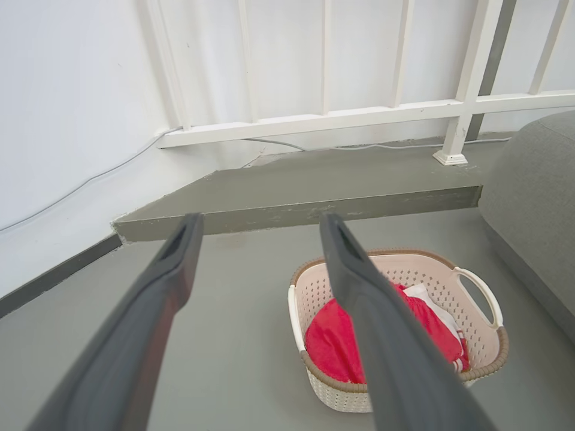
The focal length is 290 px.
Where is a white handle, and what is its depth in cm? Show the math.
Location: (290, 294)
Edge pixels: (289, 287), (300, 350)
Size in pixels = √((300 − 289)² + (350 − 287)²) = 64 px
Real size ≈ 9.6 cm
Distance from the camera = focal length × real size ÷ size in pixels = 290 × 9.6 ÷ 64 = 43.5 cm
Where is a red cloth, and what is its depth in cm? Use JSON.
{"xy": [330, 339], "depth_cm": 49.2}
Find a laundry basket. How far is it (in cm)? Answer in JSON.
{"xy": [410, 267], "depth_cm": 53.5}
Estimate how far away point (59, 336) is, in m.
0.622
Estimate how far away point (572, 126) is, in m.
0.452
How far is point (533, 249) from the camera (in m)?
0.484
